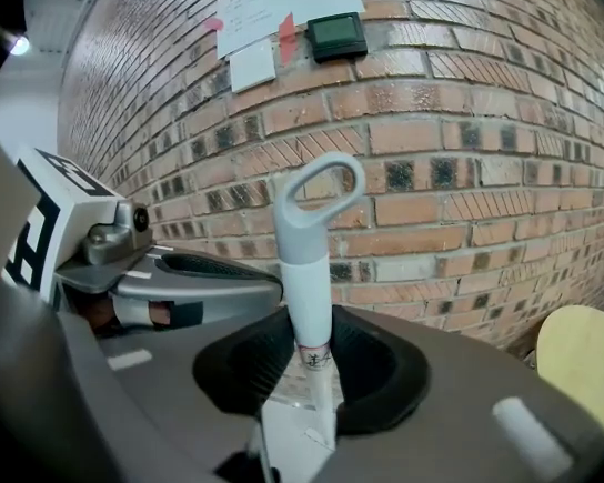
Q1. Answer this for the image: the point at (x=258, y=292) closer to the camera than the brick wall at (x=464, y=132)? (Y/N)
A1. Y

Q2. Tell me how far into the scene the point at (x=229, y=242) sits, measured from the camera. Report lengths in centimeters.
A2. 39.2 centimeters

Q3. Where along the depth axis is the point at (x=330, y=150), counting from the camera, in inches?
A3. 9.6 inches

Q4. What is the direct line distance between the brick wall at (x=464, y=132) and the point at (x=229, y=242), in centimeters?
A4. 52.0 centimeters

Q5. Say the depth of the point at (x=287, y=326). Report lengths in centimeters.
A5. 9.3 centimeters

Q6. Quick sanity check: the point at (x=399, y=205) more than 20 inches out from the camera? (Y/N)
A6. N

